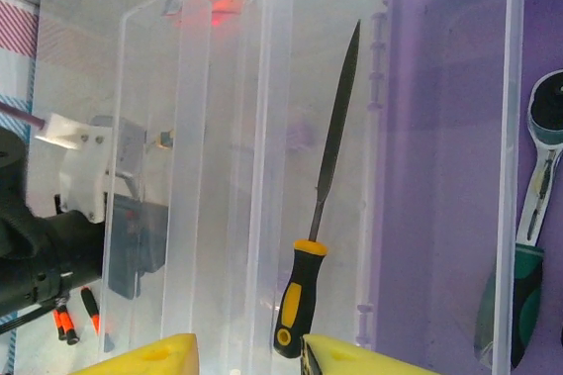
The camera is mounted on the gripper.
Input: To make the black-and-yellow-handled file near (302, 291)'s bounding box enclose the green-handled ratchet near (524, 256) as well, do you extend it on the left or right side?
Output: Right.
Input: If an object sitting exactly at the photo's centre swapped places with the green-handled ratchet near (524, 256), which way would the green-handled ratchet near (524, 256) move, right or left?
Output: Left.
